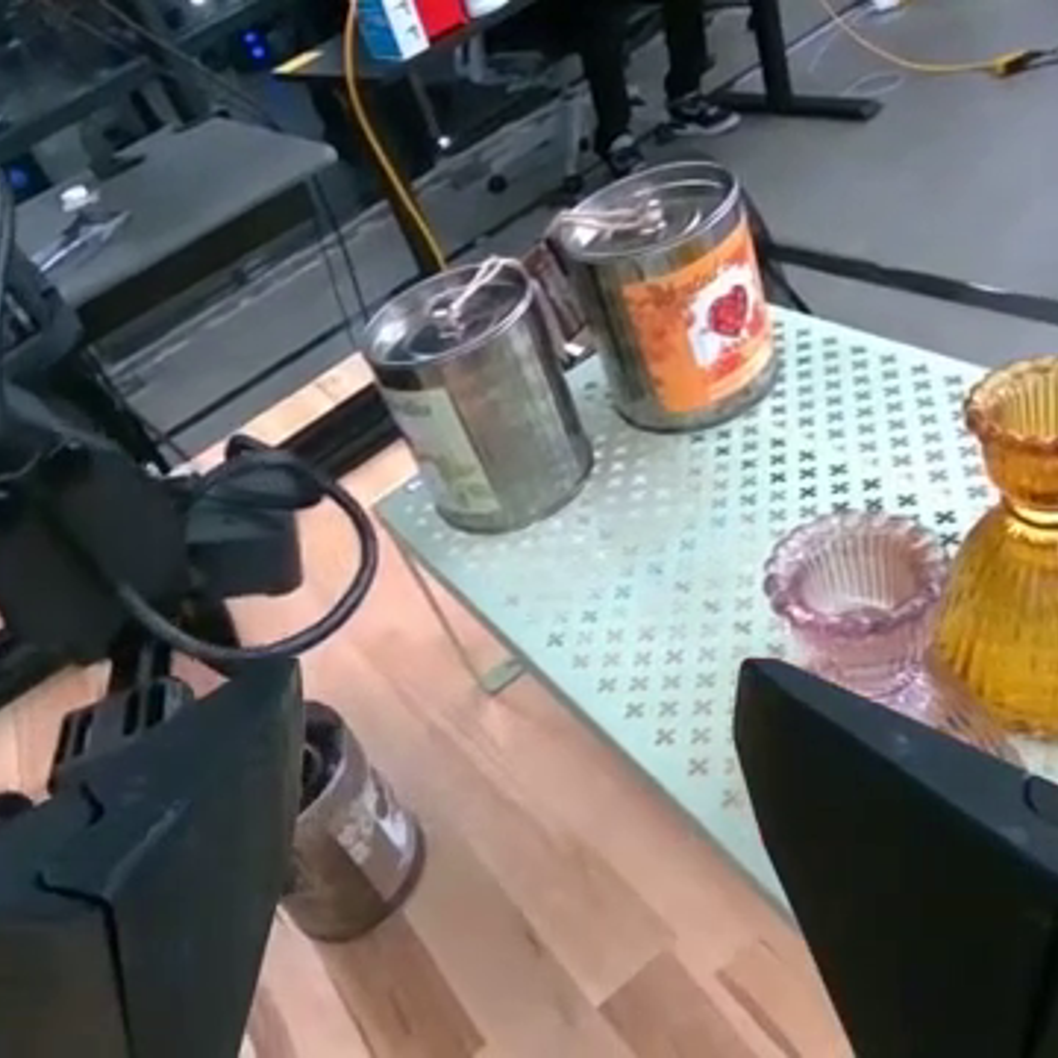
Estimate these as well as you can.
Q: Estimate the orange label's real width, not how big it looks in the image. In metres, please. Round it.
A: ~0.06 m
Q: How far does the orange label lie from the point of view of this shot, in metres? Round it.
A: ~0.38 m
